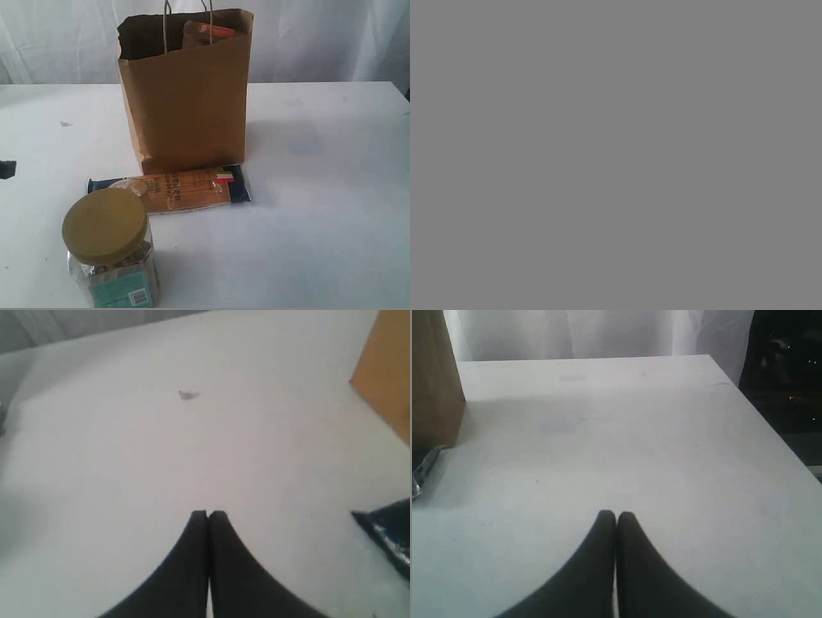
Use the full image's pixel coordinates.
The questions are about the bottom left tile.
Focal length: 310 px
(1) Is the bag seen at <385, 380> higher or lower than the gripper's aim point in the wrist camera, and by what distance? Answer in centimetres. Answer in JSON. Count up as positive.
Solution: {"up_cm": 2.5}
(2) Looking at the gripper, is the scrap seen at <187, 394> off to its left or its right? Answer in JSON.
Solution: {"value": "left"}
(3) How far does the TCP still need to travel forward to reach the level of the bag seen at <385, 380>? Answer in centimetres. Answer in JSON.
Solution: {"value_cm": 21.6}
